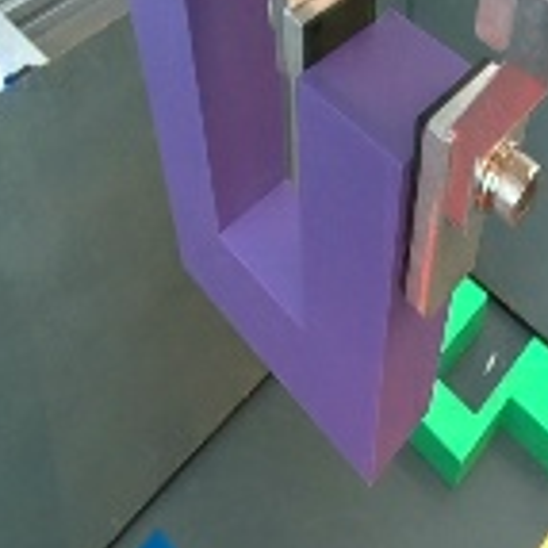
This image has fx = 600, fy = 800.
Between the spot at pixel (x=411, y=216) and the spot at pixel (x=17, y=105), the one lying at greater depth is the spot at pixel (x=17, y=105).
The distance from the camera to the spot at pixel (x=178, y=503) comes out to 0.410 m.
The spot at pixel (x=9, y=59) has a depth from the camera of 0.663 m.
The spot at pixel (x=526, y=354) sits 0.409 m from the camera.
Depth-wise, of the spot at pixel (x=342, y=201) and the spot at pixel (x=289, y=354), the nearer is the spot at pixel (x=342, y=201).
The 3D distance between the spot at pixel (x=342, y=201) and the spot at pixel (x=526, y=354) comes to 0.319 m.
